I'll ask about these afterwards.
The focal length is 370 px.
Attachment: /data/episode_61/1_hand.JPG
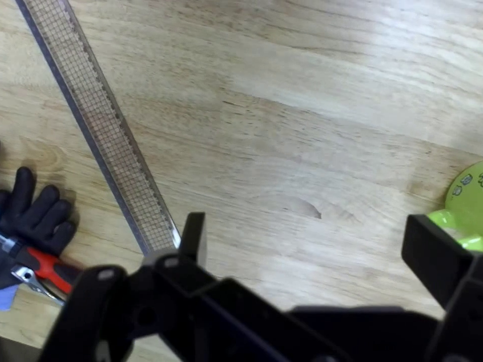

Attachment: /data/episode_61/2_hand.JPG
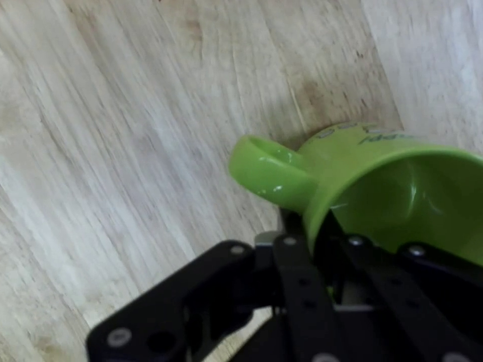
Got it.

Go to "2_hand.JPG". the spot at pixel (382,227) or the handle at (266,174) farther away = spot at pixel (382,227)
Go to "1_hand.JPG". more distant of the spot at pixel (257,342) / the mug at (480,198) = mug at (480,198)
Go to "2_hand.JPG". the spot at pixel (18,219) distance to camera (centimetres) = 25.8
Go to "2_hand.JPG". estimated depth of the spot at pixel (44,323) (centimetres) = 28.2
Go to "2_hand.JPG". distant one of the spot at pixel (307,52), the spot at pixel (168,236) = spot at pixel (168,236)
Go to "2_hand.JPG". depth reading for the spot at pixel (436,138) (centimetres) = 22.2
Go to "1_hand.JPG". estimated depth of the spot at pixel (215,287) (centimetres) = 9.6
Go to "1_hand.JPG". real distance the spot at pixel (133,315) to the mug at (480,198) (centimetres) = 29.9
